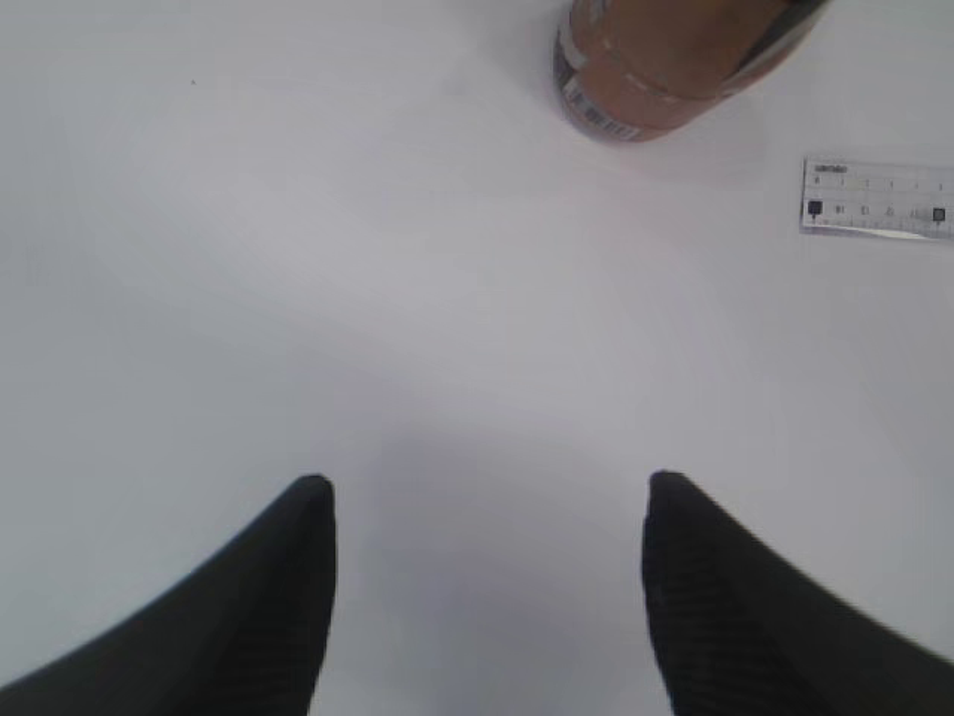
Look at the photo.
the ruler at x=850, y=197 left-right offset from the fingertips (metres; use signs: + is left) ... -0.14
the bottle at x=641, y=66 side-to-side offset from the fingertips (metres; count left as positive) ... -0.04
vertical aim offset for the bottle at x=641, y=66, gripper frame (metres; count up as positive) ... +0.07
Own-frame vertical gripper shift toward the ruler at x=850, y=197 ... up
